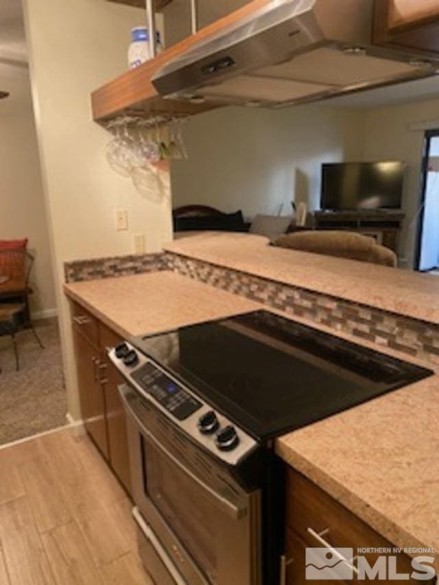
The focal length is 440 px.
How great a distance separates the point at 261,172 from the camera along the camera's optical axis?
6336 millimetres

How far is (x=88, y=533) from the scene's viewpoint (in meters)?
1.83

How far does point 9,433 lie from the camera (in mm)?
2580

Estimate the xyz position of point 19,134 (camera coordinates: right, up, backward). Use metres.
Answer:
(-2.04, 1.62, -4.51)

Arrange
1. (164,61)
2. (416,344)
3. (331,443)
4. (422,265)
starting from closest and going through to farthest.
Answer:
(331,443) → (416,344) → (164,61) → (422,265)

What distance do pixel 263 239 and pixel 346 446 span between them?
6.47ft

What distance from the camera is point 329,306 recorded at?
1.52 m

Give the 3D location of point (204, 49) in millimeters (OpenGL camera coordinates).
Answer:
(-40, 655, -1194)

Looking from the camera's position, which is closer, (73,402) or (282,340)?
(282,340)

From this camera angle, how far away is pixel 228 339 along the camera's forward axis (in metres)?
1.47

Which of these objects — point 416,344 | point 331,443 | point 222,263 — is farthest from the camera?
point 222,263

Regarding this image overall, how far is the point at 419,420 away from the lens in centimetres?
95

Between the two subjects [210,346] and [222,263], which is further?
[222,263]

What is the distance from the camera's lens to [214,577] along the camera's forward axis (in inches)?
45.4

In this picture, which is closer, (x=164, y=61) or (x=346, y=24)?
(x=346, y=24)

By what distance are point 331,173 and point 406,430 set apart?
656 cm

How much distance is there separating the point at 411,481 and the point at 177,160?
5248 mm

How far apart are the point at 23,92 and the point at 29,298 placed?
2.08m

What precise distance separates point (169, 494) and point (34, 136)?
4.34 m

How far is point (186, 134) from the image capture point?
220 inches

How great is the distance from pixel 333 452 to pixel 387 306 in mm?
590

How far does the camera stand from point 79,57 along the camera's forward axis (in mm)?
2168

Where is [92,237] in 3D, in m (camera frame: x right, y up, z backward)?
(-0.68, 0.29, -2.38)
